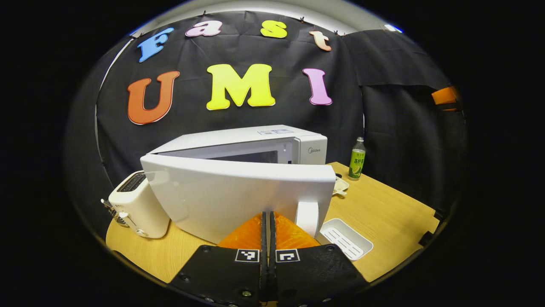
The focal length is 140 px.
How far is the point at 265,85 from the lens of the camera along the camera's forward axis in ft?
2.044

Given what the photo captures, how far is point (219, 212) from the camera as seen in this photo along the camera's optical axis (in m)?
0.157

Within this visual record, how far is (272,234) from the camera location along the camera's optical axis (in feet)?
0.300

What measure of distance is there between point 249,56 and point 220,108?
1.228 feet

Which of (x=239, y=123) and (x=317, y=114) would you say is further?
(x=317, y=114)

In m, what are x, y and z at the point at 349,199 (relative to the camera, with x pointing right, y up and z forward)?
(0.275, -0.174, 0.398)

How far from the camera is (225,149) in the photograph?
0.248m

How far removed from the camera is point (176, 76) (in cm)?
42.4

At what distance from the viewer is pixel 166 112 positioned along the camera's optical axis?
18.04 inches

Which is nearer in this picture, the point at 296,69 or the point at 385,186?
the point at 385,186

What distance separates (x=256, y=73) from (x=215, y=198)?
702 millimetres

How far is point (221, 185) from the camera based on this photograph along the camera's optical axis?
0.135 meters

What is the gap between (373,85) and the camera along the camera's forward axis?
644mm

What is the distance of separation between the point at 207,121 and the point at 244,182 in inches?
21.75

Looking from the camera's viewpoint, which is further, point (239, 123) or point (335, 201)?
point (239, 123)

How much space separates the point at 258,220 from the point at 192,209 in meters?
0.117

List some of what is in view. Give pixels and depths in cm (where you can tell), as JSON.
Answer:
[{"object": "white toaster", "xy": [136, 207]}, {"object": "white microwave", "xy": [276, 138], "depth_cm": 28.0}, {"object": "shallow white tray", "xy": [345, 238], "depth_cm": 23.1}, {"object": "wooden table", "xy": [383, 213]}, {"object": "handle", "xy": [307, 217], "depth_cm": 11.4}]

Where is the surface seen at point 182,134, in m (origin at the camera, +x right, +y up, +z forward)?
(-0.407, 0.113, 0.522)
